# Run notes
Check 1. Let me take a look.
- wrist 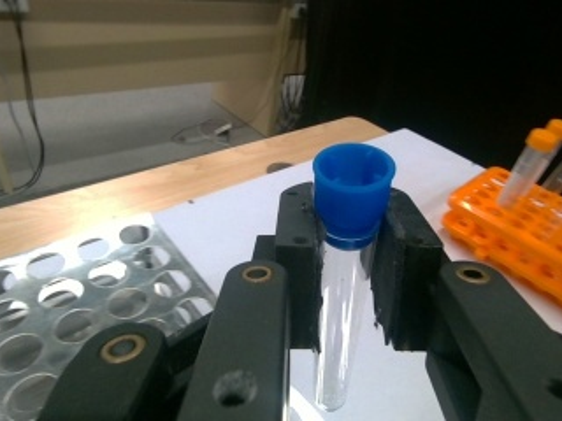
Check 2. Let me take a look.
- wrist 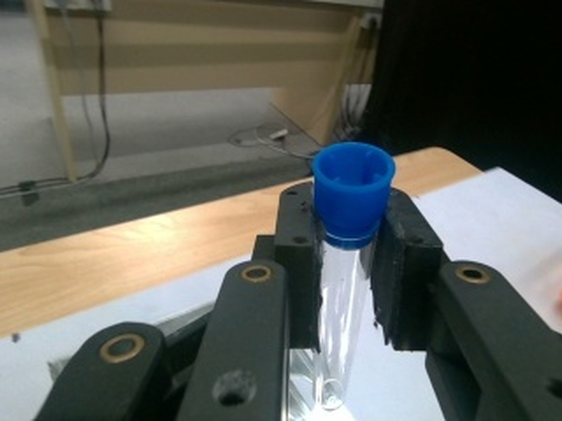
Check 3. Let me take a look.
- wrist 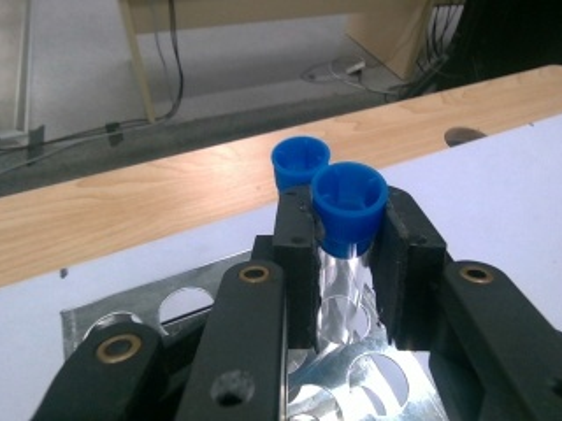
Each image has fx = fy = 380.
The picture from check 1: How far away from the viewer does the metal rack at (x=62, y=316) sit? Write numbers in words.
eighteen centimetres

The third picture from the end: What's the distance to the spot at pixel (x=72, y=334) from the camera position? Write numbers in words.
eighteen centimetres

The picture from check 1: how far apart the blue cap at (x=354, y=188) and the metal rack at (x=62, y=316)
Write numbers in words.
sixteen centimetres

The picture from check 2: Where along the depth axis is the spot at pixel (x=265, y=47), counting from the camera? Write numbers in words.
one hundred fifty-three centimetres

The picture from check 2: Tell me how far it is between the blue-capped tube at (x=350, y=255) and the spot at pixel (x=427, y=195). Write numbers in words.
forty centimetres

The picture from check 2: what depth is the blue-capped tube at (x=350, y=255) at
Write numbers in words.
nine centimetres

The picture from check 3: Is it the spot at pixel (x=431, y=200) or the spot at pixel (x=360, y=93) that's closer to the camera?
the spot at pixel (x=431, y=200)

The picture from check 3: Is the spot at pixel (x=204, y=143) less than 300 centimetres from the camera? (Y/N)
Y

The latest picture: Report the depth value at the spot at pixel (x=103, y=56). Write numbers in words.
one hundred eighty-six centimetres

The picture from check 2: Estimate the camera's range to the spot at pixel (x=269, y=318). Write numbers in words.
six centimetres

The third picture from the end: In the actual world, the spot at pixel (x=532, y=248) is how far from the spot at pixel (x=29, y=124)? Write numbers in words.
one hundred seventy-two centimetres

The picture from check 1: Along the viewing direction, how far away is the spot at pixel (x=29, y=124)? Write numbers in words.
one hundred fifty-one centimetres

